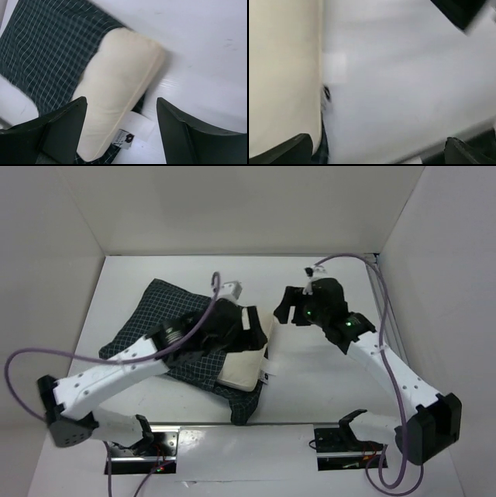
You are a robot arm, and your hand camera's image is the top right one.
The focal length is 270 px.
1. Which way is the pillow at (264, 48), left or right of the gripper jaws?
Left.
2. how far do I still have to push forward to be even with the pillow at (264, 48)
145 millimeters.
